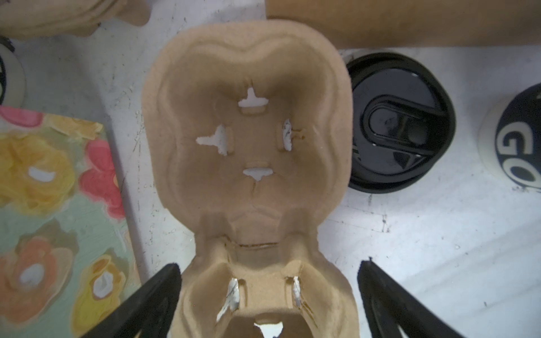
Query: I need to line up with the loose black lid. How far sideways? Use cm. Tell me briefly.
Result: Should be 8.6 centimeters right.
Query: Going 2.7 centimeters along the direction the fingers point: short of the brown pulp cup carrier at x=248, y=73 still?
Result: Yes
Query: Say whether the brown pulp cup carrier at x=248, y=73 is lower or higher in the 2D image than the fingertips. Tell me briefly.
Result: In the 2D image, the brown pulp cup carrier at x=248, y=73 appears higher than the fingertips.
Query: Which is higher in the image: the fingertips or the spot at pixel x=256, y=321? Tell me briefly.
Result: In the image, the fingertips appear higher than the spot at pixel x=256, y=321.
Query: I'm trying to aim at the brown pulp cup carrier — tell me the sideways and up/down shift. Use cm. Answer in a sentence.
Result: Go 0.9 centimeters left and 8.2 centimeters up.
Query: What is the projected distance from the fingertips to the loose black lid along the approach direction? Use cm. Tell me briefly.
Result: Estimated 5.6 centimeters.
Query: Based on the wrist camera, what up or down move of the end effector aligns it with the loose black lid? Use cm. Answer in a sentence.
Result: I'd say 5.5 centimeters up.
